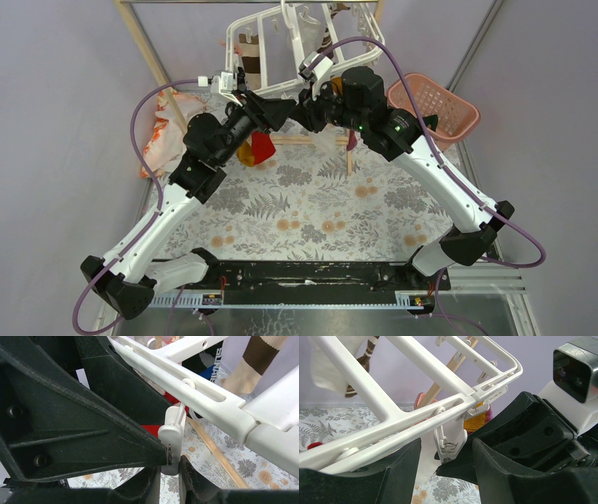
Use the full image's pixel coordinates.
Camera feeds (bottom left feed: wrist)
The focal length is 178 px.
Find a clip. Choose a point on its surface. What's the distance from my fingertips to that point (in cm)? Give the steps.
Where the fingertips would meet: pixel (170, 458), depth ≈ 14.9 cm
Clip: pixel (170, 440), depth ≈ 11.1 cm
Forward = object depth - fingertip depth = 11.1 - 14.9 = -3.8 cm
Right of the fingertips ≈ 0.1 cm
Down from the fingertips ≈ -1.6 cm
Total distance = √(forward² + right² + down²) = √((-3.8)² + 0.1² + (-1.6)²) = 4.1 cm
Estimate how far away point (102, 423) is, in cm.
9.4
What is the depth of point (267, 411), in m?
0.09
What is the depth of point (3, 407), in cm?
8.4
